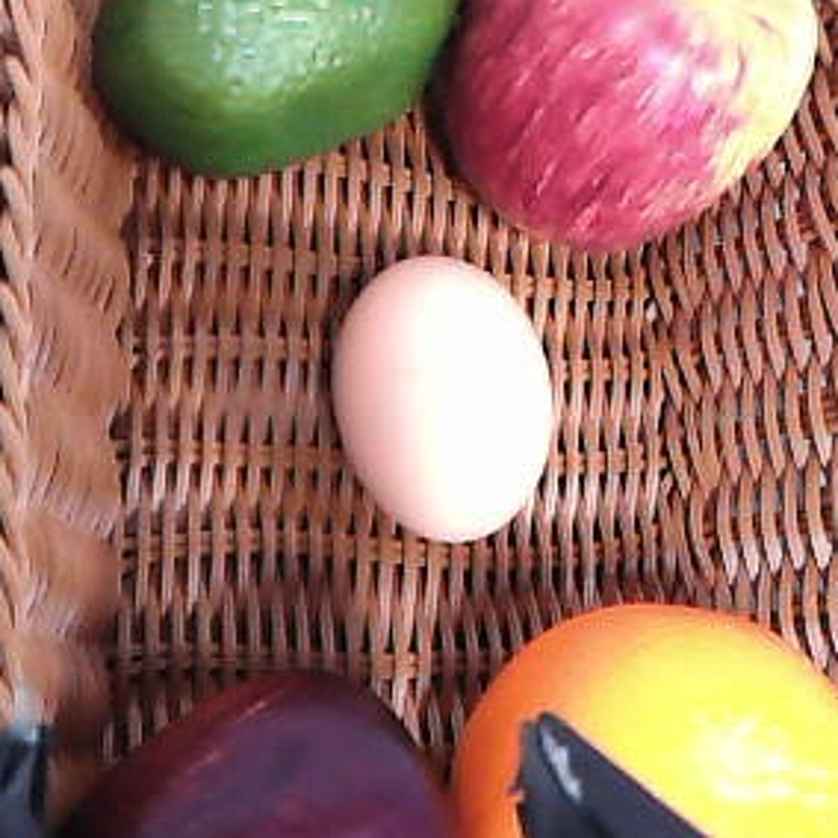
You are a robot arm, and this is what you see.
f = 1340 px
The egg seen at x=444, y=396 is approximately 0.043 m in width.
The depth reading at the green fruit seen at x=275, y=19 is 0.254 m.
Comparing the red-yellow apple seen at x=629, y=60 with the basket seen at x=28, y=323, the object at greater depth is the red-yellow apple.
